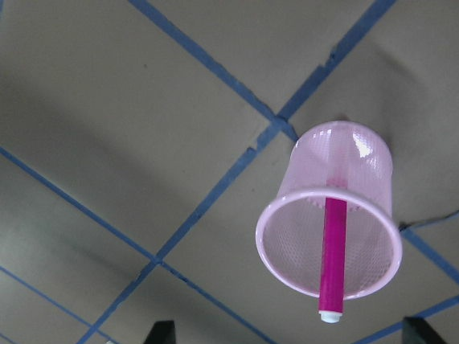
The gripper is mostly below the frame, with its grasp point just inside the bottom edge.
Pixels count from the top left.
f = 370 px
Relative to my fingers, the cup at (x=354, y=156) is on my right.
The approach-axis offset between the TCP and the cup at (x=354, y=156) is 0.093 metres.
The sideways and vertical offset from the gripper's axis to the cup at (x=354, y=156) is 0.050 metres right and 0.073 metres up.
